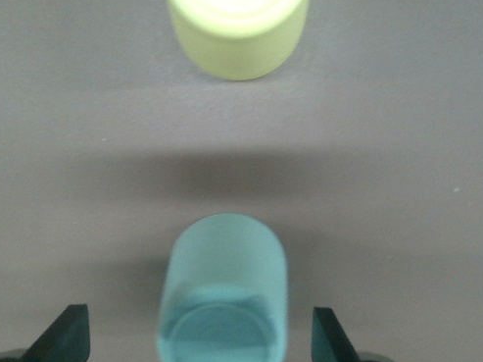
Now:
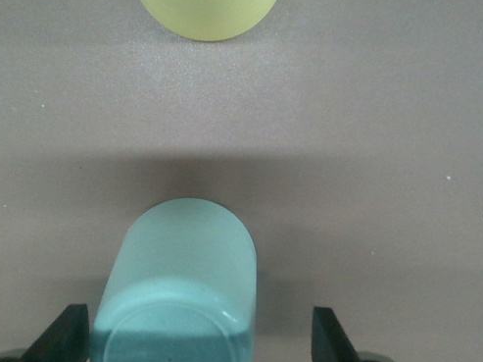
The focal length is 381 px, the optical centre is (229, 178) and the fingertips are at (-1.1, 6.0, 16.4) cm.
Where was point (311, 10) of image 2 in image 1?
[327, 50]
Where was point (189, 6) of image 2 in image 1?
[225, 62]
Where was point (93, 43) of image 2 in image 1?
[144, 86]
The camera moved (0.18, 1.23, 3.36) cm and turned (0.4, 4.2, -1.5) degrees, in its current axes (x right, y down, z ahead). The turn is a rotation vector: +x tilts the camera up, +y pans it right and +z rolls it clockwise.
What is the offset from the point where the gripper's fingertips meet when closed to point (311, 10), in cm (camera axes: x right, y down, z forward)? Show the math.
Same point in image 1: (327, 50)
Lens distortion: small
Corrected for the turn = (327, 50) rotated by (-0.4, -4.2, 1.5) degrees = (301, 57)
Parallax in y = 57 - 10 = 47 px
Pixels from centre = 57 - 178 = -121 px
Depth = (focal length * move down - pixels from centre * move ahead) / parallax = (381 * 1.23 - (-121) * 3.36) / 47 = (468.63 - (-406.56)) / 47 = 875.19 / 47 = 18.6 cm
Right of the camera = (x - centre x) * depth / focal length = (311 - 229) * 18.6 / 381 = 4.0 cm
Down from the camera = (y - centre y) * depth / focal length = (10 - 178) * 18.6 / 381 = -8.2 cm
From the fingertips = (right, down, depth) - fingertips = (4.0, -8.2, 18.6) - (-1.1, 6.0, 16.4) = (5.1, -14.2, 2.2) cm
Is that point where the fingertips would close? no
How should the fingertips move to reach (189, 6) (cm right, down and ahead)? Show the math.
Same point in image 1: (225, 62)
Lens distortion: small
Corrected for the turn = (225, 62) rotated by (-0.4, -4.2, 1.5) degrees = (200, 64)
Parallax in y = 64 - 6 = 58 px
Pixels from centre = 64 - 178 = -114 px
Depth = (focal length * move down - pixels from centre * move ahead) / parallax = (381 * 1.23 - (-114) * 3.36) / 58 = (468.63 - (-383.04)) / 58 = 851.67 / 58 = 14.7 cm
Right of the camera = (x - centre x) * depth / focal length = (189 - 229) * 14.7 / 381 = -1.5 cm
Down from the camera = (y - centre y) * depth / focal length = (6 - 178) * 14.7 / 381 = -6.6 cm
From the fingertips = (right, down, depth) - fingertips = (-1.5, -6.6, 14.7) - (-1.1, 6.0, 16.4) = (-0.4, -12.6, -1.7) cm
Is that point where the fingertips would close? no
